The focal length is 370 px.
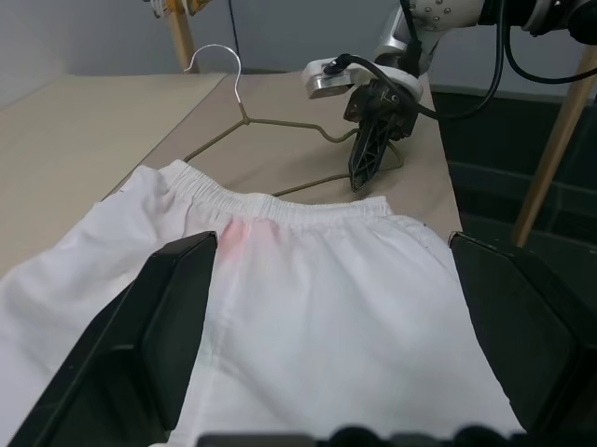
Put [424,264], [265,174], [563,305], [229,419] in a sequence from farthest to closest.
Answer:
[265,174], [424,264], [229,419], [563,305]

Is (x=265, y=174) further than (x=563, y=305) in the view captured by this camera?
Yes

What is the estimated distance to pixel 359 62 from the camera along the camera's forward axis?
343 mm

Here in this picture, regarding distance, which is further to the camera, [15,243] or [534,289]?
[15,243]

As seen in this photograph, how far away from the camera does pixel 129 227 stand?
343 millimetres

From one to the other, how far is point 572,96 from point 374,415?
0.693 metres

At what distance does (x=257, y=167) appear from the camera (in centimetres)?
44.1

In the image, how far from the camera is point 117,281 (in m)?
0.303

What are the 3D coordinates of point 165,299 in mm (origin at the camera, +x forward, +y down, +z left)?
(68, 14, 25)

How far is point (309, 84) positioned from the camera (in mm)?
358

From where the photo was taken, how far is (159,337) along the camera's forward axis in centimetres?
6.5

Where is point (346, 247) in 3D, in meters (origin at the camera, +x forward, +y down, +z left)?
(0.306, 0.020, -0.040)

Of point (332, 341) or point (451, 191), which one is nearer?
point (332, 341)

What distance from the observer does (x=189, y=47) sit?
0.748m

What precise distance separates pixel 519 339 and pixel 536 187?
0.829 meters

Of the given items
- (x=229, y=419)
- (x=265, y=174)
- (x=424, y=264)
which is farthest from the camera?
(x=265, y=174)

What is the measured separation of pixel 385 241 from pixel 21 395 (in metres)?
0.277

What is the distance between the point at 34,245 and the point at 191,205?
16.1cm

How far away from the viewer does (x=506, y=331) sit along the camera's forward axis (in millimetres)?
77

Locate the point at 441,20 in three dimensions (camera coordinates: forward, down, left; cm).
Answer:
(33.7, -18.9, -13.4)

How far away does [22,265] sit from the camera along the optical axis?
0.317 meters

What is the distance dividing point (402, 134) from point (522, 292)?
12.93 inches

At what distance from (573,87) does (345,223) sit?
0.581 metres
